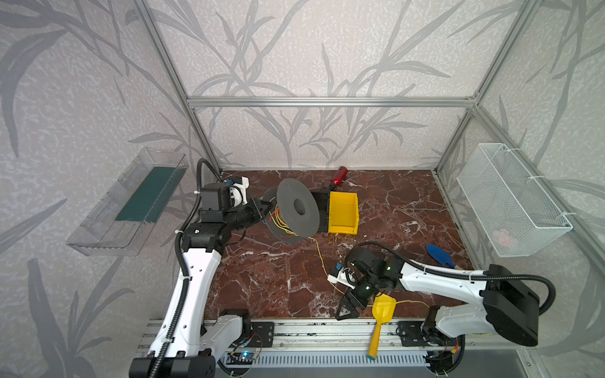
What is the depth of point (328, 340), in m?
0.75
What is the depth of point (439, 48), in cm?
83.9
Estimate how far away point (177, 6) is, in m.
0.73
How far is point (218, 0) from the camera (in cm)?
72.7
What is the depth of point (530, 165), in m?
0.73
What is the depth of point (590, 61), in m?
0.59
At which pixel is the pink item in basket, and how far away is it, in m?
(502, 235), 0.744 m
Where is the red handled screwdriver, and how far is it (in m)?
(341, 174), 1.167 m
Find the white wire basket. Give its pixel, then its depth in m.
(521, 213), 0.631 m
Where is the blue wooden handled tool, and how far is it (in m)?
(441, 256), 0.924 m
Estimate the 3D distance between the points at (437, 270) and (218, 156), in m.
1.10
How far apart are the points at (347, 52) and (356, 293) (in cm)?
82.1
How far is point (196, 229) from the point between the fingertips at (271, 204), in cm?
26.3
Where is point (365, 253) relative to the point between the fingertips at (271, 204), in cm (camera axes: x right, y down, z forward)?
28.1, 13.3, -6.8
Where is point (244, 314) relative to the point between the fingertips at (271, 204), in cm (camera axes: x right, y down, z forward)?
-6.3, 30.8, -6.7
